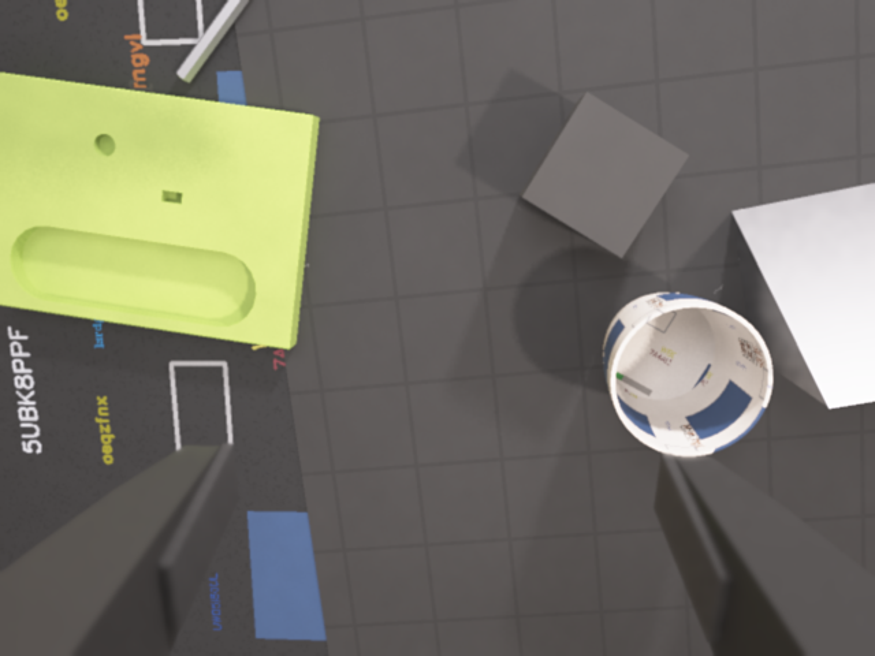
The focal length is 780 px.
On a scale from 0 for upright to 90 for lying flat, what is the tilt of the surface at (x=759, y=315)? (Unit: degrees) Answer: 0°.
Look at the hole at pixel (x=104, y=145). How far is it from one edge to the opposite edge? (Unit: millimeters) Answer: 9 mm.
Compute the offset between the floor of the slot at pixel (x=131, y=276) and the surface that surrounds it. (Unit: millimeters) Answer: 9 mm.
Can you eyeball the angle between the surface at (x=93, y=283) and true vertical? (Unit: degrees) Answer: 90°.
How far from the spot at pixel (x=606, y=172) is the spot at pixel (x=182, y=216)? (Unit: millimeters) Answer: 176 mm.
